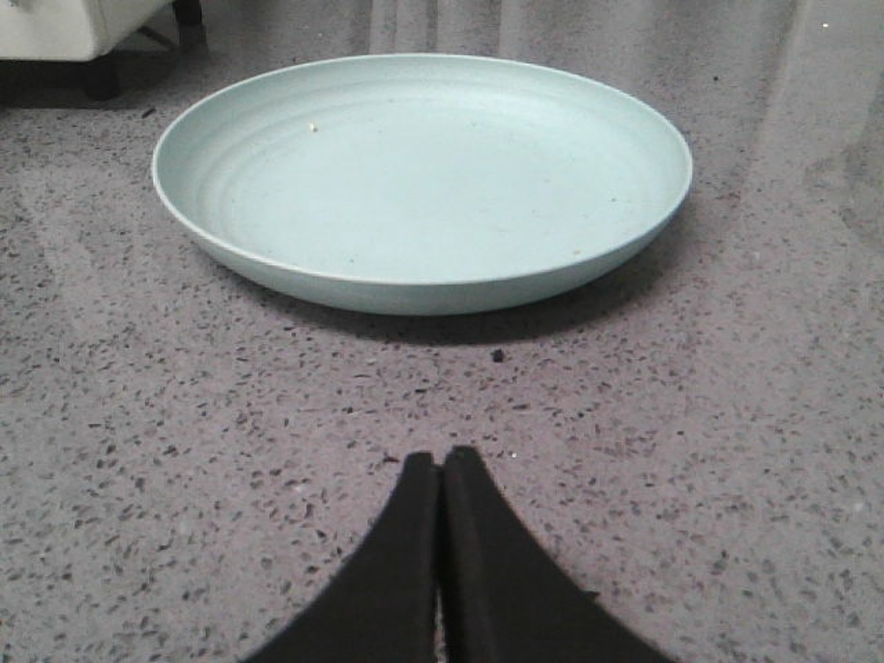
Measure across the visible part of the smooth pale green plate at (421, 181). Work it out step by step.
Actual span ≈ 18.4 cm
Opposite edges: (154, 185), (691, 185)
Span in pixels = 691 - 154 = 537 px
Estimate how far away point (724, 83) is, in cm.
40.2
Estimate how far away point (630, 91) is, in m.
0.390
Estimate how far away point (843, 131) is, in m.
0.348
